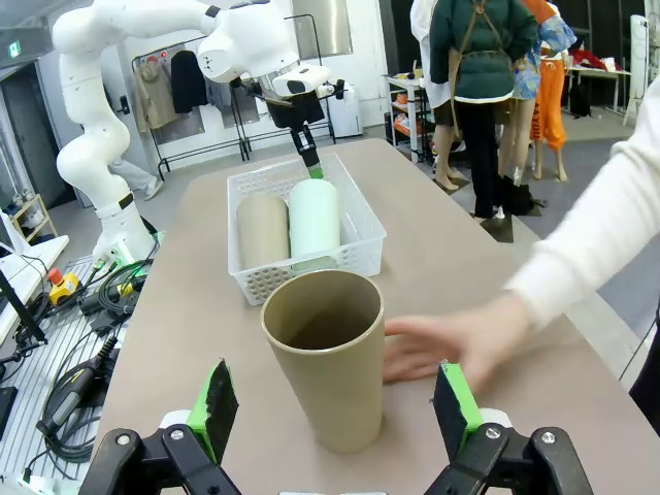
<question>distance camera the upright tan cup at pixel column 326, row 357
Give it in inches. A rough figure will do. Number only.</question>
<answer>9</answer>
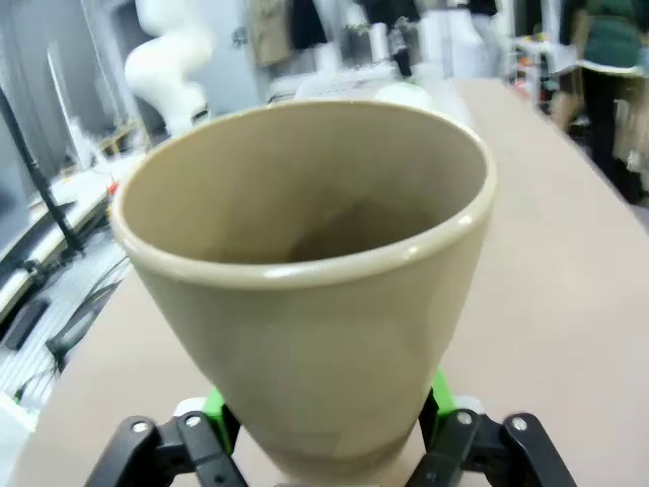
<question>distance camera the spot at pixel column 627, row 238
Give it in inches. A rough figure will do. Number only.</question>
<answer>11</answer>
